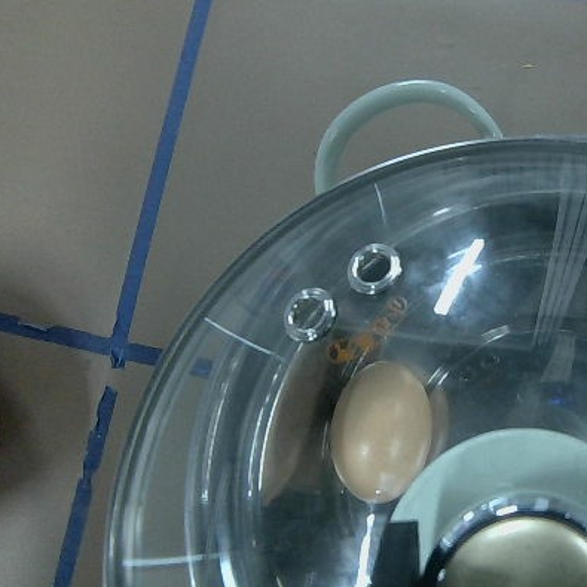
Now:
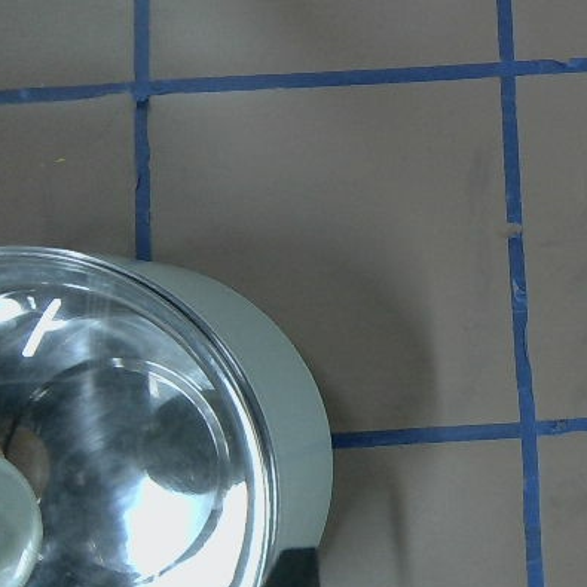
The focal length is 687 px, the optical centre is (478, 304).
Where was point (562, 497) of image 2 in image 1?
out of view
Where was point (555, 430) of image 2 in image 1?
out of view
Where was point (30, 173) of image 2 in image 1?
[490, 72]
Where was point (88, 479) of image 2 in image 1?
hidden
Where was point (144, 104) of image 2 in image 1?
out of view
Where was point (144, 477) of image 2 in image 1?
hidden
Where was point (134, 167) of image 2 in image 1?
out of view
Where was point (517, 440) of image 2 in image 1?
out of view
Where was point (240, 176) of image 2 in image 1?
out of view
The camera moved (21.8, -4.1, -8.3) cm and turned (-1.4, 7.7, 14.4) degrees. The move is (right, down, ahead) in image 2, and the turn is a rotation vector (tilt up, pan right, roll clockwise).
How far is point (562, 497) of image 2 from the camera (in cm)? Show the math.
Same point in image 1: out of view, so can't triangulate
Depth by eye ~ 43.9 cm
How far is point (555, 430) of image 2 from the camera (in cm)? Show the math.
Same point in image 1: out of view, so can't triangulate
Depth by eye ~ 44.2 cm
